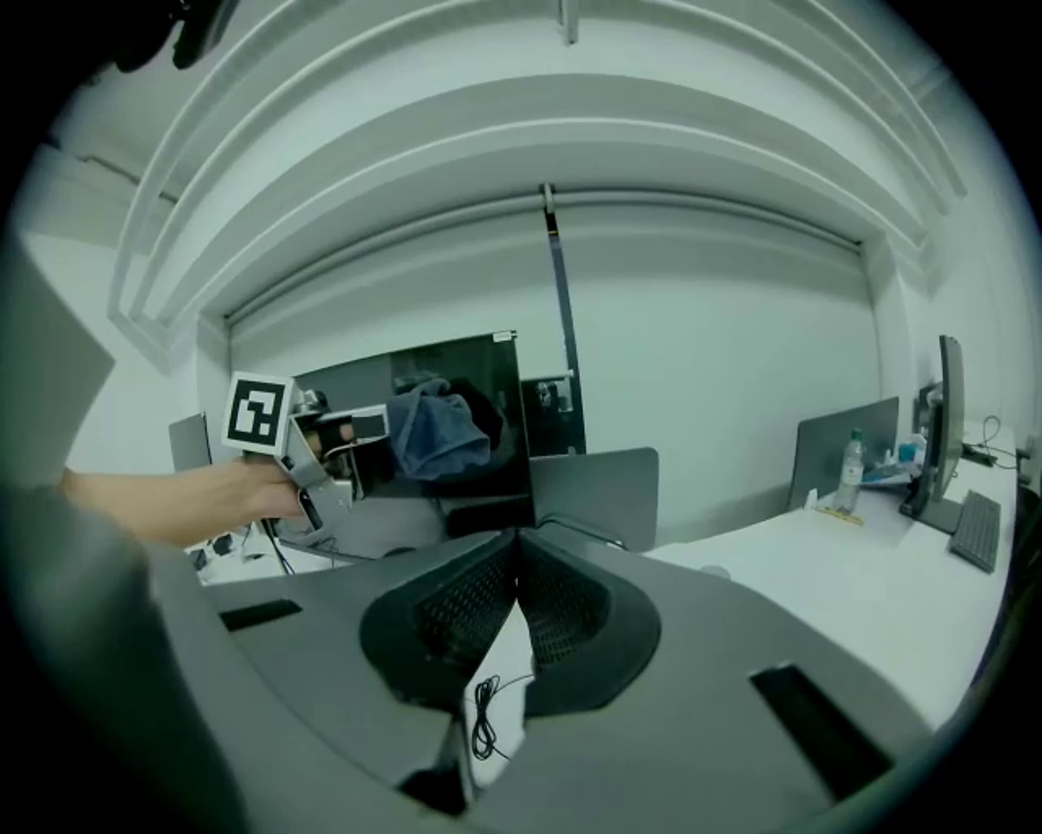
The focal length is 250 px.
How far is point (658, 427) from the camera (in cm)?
71.0
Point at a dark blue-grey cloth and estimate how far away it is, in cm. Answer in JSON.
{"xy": [435, 438], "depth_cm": 22.7}
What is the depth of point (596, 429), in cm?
73.2
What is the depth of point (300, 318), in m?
0.814
